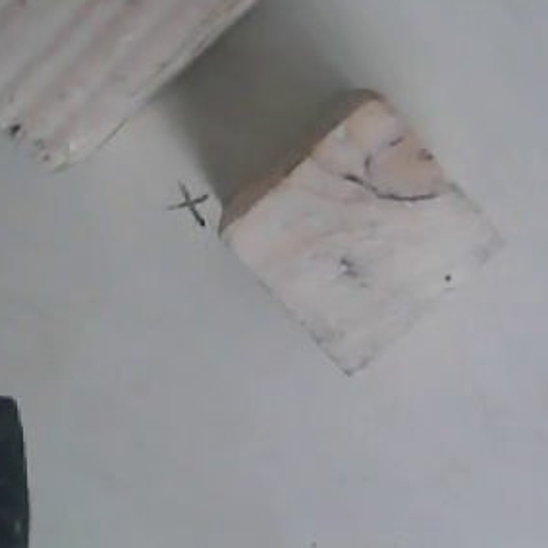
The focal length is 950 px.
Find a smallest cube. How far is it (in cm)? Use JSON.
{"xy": [361, 224], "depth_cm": 17.5}
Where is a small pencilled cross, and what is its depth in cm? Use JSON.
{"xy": [188, 203], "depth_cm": 21.0}
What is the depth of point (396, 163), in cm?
17.5
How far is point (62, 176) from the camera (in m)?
0.207
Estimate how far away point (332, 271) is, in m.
0.176
